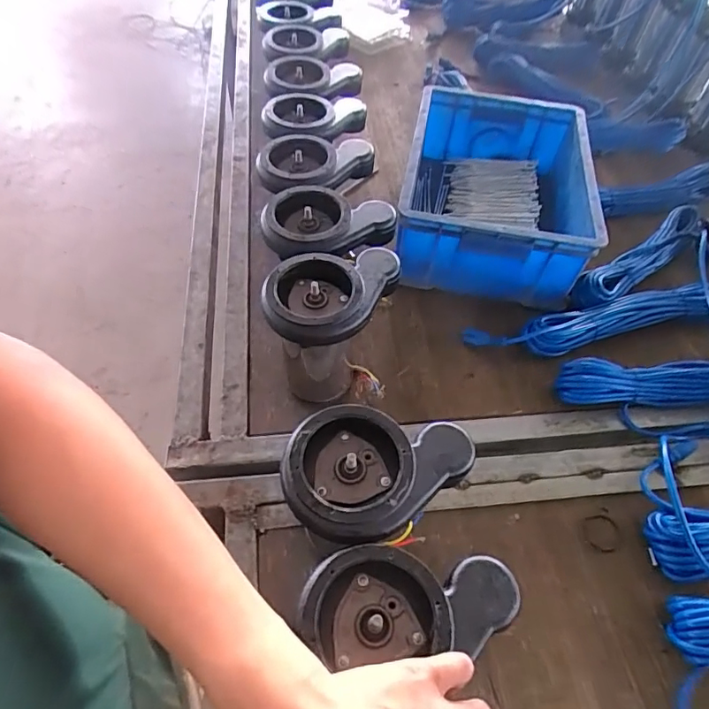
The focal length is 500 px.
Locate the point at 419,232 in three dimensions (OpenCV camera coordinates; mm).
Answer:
(97, -183, 744)

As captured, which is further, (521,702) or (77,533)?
(521,702)

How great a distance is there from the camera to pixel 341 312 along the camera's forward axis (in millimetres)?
542

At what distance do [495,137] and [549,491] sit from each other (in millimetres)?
752

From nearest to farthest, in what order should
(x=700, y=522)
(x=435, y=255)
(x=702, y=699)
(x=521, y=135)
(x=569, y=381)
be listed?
(x=702, y=699) < (x=700, y=522) < (x=569, y=381) < (x=435, y=255) < (x=521, y=135)

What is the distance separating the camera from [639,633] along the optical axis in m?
0.544

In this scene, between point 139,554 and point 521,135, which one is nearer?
point 139,554

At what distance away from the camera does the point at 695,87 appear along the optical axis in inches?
48.27

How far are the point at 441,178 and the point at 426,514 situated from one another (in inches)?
28.03

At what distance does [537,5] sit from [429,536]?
5.608ft

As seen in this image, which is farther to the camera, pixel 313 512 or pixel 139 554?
pixel 313 512

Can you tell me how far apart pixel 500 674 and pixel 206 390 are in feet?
1.647

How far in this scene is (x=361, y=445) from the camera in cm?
46.6

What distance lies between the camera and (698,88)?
1.229 m

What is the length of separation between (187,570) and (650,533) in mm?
557

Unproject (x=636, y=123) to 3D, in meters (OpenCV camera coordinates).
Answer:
(0.695, -0.569, 1.226)

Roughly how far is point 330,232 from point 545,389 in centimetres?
38.5

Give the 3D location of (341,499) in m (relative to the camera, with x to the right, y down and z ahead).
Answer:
(-0.011, 0.128, 0.437)

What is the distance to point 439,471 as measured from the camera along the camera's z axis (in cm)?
44.3

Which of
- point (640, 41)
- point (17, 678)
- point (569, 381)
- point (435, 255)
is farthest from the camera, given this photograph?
point (640, 41)

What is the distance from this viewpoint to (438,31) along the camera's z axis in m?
1.579

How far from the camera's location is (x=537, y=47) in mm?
1545

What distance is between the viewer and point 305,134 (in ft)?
2.468
